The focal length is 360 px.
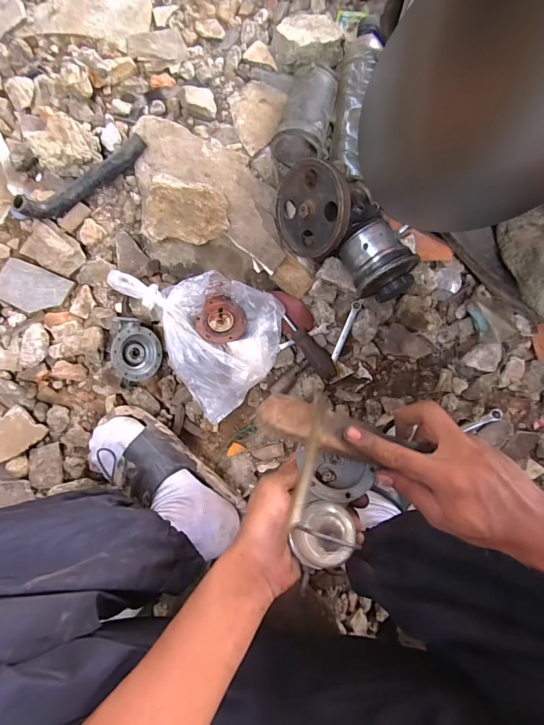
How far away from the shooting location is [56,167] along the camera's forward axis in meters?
0.54

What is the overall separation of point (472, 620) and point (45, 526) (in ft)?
1.33

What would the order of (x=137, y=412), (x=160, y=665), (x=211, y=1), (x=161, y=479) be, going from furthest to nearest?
(x=211, y=1) > (x=137, y=412) > (x=161, y=479) > (x=160, y=665)

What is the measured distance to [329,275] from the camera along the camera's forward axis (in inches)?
22.92

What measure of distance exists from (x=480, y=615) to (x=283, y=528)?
19.5cm

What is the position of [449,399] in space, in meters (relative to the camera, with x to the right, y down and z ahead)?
(0.303, 0.064, 0.622)

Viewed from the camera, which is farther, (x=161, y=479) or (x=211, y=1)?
(x=211, y=1)

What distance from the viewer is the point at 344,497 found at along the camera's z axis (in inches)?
13.39

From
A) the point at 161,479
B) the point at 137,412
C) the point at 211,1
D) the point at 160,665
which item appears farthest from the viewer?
the point at 211,1

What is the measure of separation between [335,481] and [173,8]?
0.76m

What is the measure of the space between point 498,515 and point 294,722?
25.8 centimetres

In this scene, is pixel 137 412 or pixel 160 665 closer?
pixel 160 665

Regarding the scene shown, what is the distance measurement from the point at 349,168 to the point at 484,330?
339 millimetres

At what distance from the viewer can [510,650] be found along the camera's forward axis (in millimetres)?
295

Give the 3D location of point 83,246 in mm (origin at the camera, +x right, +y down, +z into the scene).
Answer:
(-291, -179, 563)

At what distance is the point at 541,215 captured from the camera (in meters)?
0.50

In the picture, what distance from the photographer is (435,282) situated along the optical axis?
0.60 m

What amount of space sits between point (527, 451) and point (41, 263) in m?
0.86

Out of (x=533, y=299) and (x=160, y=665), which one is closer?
(x=160, y=665)

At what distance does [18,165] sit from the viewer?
1.797ft

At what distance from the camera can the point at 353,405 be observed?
24.41 inches

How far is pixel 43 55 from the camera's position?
57.9 cm

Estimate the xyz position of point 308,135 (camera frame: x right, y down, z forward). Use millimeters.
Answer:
(53, -333, 534)
